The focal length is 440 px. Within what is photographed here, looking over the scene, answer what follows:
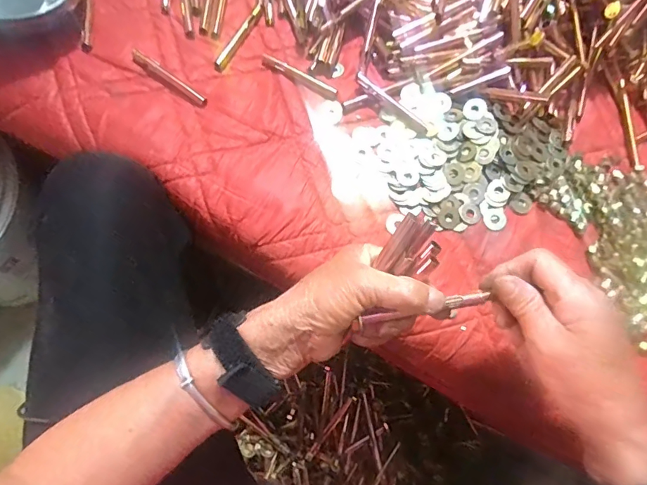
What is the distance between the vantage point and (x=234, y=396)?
0.301 metres

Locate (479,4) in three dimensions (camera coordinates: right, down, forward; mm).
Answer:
(166, -253, 464)

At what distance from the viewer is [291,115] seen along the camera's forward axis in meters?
0.450

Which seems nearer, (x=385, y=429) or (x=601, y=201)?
(x=601, y=201)

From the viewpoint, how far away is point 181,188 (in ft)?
1.367

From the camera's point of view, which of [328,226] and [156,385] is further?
[328,226]

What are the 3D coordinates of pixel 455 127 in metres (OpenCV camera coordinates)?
(0.134, -0.116, 0.441)

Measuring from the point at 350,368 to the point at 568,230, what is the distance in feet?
1.170

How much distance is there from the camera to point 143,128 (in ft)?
1.407

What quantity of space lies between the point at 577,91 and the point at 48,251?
535 millimetres

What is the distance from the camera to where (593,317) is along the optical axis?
266 millimetres

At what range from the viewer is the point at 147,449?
0.926ft

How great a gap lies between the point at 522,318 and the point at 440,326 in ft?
0.369

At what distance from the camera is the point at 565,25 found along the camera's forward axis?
45.9cm

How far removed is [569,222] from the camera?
43.2cm

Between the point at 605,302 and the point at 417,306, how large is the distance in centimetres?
11.4

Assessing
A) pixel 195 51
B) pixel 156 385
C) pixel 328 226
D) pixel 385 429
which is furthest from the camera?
pixel 385 429

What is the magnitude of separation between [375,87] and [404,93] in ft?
0.102

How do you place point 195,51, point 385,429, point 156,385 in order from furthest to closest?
point 385,429 > point 195,51 > point 156,385

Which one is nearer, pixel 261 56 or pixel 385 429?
pixel 261 56

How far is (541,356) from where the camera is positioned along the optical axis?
272 millimetres

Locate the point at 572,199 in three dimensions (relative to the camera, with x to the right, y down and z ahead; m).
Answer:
(0.247, -0.043, 0.432)

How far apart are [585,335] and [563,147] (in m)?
0.262
